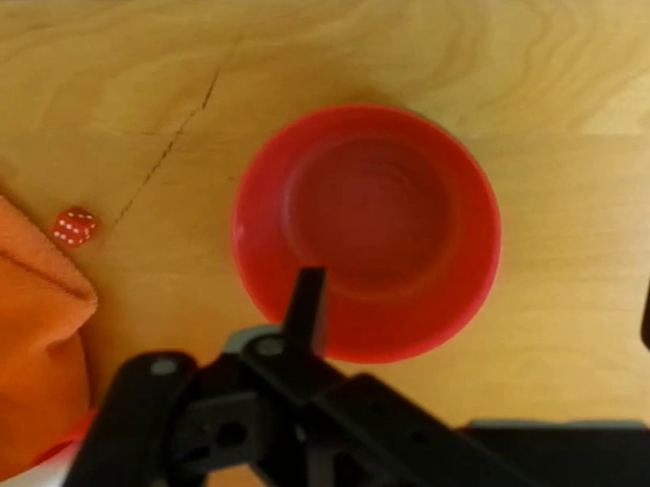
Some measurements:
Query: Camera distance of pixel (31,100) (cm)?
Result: 32.0 centimeters
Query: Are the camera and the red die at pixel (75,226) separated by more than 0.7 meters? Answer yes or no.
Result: No
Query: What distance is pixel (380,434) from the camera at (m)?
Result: 0.085 meters
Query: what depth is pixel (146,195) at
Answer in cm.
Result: 32.7 centimeters
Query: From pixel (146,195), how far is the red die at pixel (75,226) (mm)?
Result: 40 millimeters
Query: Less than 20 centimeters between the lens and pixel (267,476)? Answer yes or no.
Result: Yes
